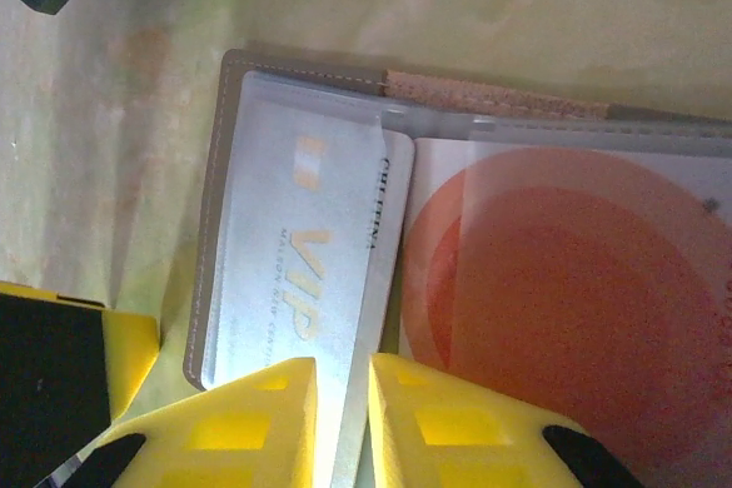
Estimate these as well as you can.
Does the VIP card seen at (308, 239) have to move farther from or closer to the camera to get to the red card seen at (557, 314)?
Closer.
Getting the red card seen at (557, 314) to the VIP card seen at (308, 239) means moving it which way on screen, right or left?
Left.
